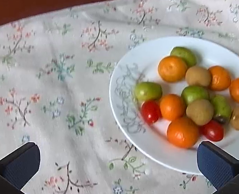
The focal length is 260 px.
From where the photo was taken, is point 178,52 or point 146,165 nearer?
point 146,165

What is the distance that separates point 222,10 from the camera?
1.385 feet

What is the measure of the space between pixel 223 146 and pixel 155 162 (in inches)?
3.10

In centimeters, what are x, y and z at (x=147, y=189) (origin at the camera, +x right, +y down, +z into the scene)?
(2.7, 9.2, 24.2)

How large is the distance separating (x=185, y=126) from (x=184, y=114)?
0.080 ft

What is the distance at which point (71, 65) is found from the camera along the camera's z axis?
338 millimetres

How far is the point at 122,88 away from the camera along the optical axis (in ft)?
0.995

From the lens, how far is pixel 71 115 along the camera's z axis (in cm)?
29.1

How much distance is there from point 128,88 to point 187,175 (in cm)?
12.1

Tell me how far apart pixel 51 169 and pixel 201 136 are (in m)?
0.164

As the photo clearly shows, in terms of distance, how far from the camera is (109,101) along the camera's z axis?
0.305 m

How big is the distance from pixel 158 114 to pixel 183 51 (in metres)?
0.096

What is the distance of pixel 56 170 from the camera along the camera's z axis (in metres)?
0.250

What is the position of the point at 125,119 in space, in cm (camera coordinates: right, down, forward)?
(0.7, 2.4, 27.6)

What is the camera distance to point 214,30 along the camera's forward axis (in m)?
0.399

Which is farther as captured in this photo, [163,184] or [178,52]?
[178,52]

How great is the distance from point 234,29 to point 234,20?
19 millimetres

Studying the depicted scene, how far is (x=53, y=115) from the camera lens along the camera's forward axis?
0.940ft

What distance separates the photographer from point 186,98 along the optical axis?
0.926ft

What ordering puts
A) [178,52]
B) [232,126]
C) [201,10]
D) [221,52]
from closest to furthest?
[232,126], [178,52], [221,52], [201,10]

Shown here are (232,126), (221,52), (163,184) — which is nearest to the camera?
(163,184)

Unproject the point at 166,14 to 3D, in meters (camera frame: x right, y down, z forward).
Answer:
(0.079, -0.138, 0.413)
